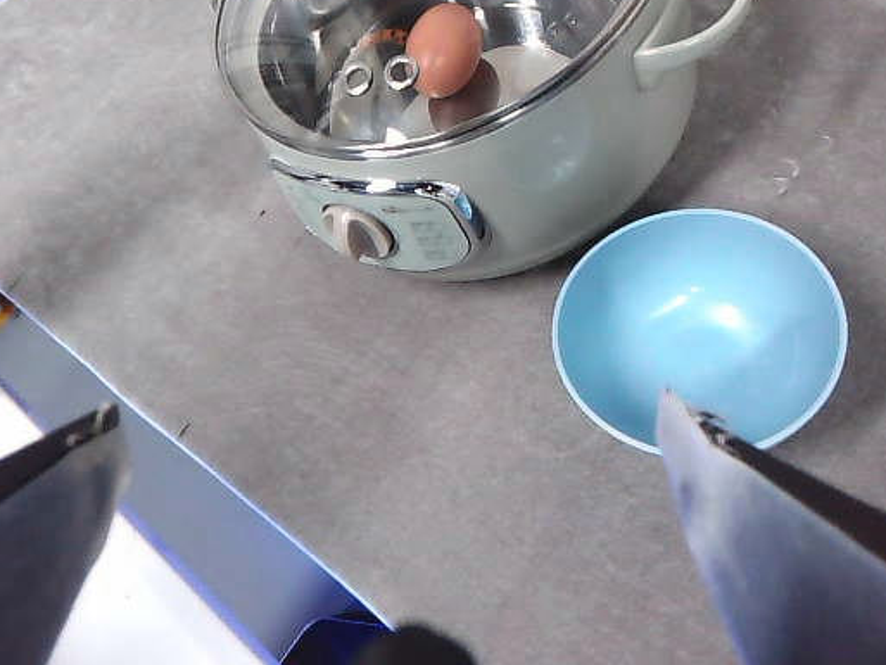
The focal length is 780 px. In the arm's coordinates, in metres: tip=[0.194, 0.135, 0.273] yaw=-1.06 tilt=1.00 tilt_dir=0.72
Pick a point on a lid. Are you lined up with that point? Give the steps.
Lid: pixel (411, 2)
Going straight down, the gripper lands at: (580, 658)
Offset right in the image ≈ -0.048 m
Offset up in the image ≈ 0.352 m
Image right, in the arm's axes = (cos(yaw), sin(yaw)) = (cos(-1.06), sin(-1.06)) = (0.489, -0.872)
Image up, in the arm's axes = (-sin(yaw), cos(yaw)) = (0.872, 0.489)
Move = offset right × image right + offset up × image up = -0.048 × (0.489, -0.872) + 0.352 × (0.872, 0.489) = (0.283, 0.214) m
New position = tip + move = (0.194, 0.135) + (0.283, 0.214) = (0.477, 0.349) m
Distance to move = √(0.283² + 0.214²) = 0.355 m
Lined up (within 0.02 m)? 0.355 ≥ 0.02, so no
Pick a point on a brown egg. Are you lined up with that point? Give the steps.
Brown egg: pixel (446, 35)
Going straight down, the gripper lands at: (580, 658)
Offset right in the image ≈ -0.024 m
Offset up in the image ≈ 0.300 m
Image right, in the arm's axes = (cos(yaw), sin(yaw)) = (cos(-1.06), sin(-1.06)) = (0.489, -0.872)
Image up, in the arm's axes = (-sin(yaw), cos(yaw)) = (0.872, 0.489)
Move = offset right × image right + offset up × image up = -0.024 × (0.489, -0.872) + 0.300 × (0.872, 0.489) = (0.250, 0.168) m
New position = tip + move = (0.194, 0.135) + (0.250, 0.168) = (0.444, 0.303) m
Distance to move = √(0.250² + 0.168²) = 0.301 m
Lined up (within 0.02 m)? 0.301 ≥ 0.02, so no
